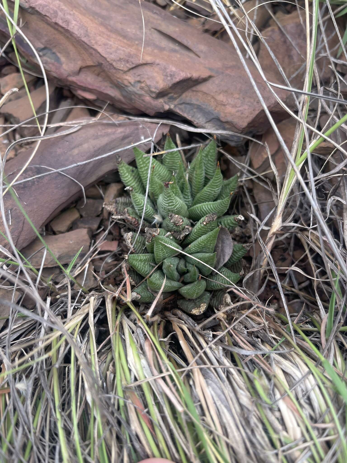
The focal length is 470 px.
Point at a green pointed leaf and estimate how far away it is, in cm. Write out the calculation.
Location: (198, 176)
Endpoints: (194, 197), (200, 151)
Size in pixels = √((200 - 194)² + (197 - 151)²) = 46 px
Physical size ≈ 3.1 cm
Distance from the camera = focal length × physical size / size in pixels = 470 × 3.1 / 46 = 31.7 cm
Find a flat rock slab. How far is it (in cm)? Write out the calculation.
Location: (59, 247)
Endpoints: (24, 256), (90, 239)
Size in pixels = √((90 - 24)² + (256 - 239)²) = 68 px
Physical size ≈ 4.5 cm
Distance from the camera = focal length × physical size / size in pixels = 470 × 4.5 / 68 = 31.1 cm
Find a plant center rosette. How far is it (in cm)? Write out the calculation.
Location: (179, 228)
Endpoints: (168, 135), (198, 314)
Size in pixels = √((198 - 168)² + (314 - 135)²) = 181 px
Physical size ≈ 11.4 cm
Distance from the camera = focal length × physical size / size in pixels = 470 × 11.4 / 181 = 29.6 cm
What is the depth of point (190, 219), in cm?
30.7
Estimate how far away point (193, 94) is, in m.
0.323
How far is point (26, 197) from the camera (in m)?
0.302
